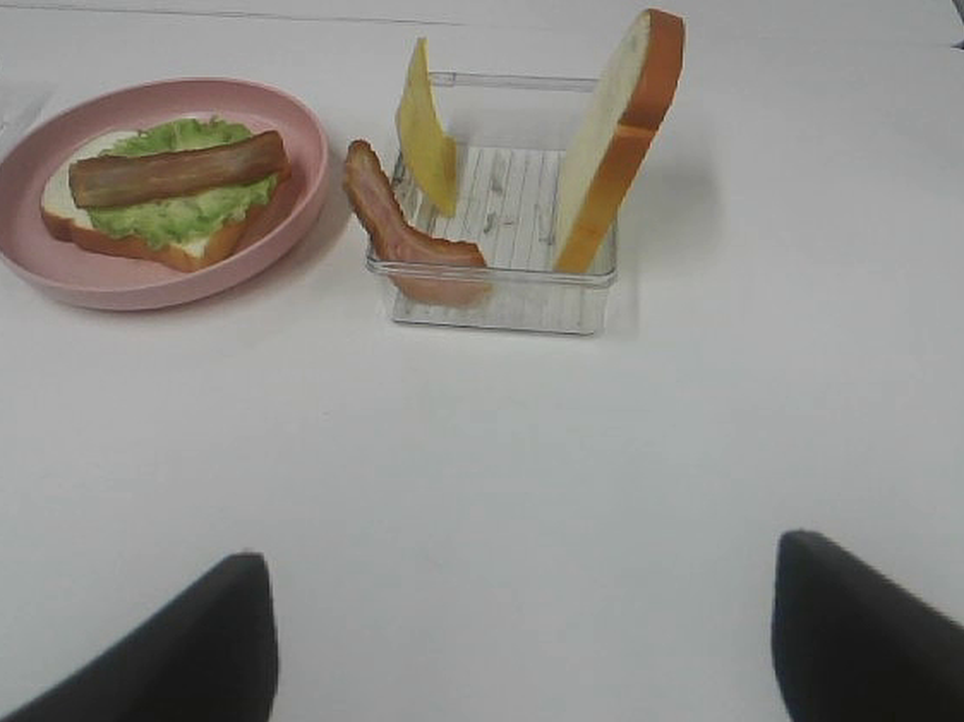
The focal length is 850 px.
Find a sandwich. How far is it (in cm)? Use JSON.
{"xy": [170, 194], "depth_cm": 51.7}
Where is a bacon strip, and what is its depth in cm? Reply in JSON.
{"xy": [108, 179], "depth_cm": 51.9}
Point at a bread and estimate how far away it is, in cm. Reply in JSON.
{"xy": [635, 91], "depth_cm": 41.8}
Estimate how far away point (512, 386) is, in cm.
45.4
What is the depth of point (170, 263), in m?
0.505
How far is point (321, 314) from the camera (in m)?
0.490
